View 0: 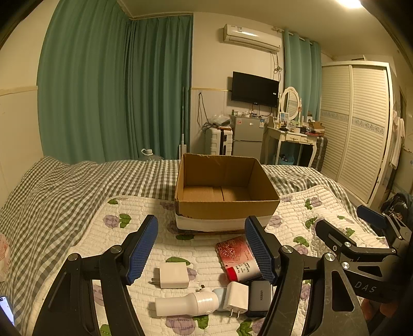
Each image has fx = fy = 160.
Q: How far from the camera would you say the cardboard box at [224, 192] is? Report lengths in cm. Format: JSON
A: {"result_cm": 47.0}
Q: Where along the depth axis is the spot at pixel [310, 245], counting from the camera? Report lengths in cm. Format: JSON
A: {"result_cm": 29.6}
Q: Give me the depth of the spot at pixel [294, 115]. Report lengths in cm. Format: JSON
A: {"result_cm": 200.2}
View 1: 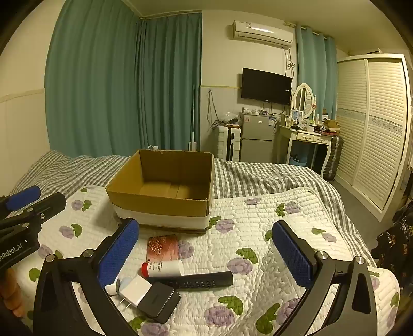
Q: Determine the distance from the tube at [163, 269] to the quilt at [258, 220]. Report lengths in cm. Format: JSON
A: {"result_cm": 24.9}
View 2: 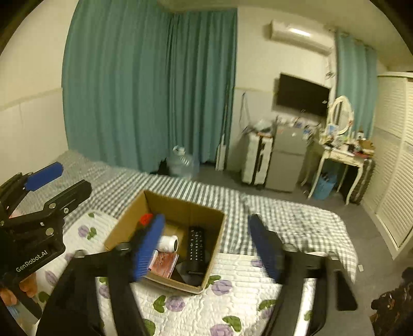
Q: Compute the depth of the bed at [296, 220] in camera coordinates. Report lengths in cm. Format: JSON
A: {"result_cm": 45.2}
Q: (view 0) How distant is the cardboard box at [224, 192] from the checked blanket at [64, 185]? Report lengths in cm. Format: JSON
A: {"result_cm": 53.9}
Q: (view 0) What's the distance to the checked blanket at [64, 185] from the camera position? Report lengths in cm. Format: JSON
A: {"result_cm": 39.8}
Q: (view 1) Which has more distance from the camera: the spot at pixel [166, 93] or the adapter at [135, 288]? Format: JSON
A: {"result": "spot at pixel [166, 93]"}
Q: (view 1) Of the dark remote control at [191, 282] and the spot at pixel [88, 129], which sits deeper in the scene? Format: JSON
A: {"result": "spot at pixel [88, 129]"}
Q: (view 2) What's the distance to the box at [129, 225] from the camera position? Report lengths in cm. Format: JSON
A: {"result_cm": 33.8}
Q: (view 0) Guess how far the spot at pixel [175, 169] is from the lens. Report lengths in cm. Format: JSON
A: {"result_cm": 56.1}
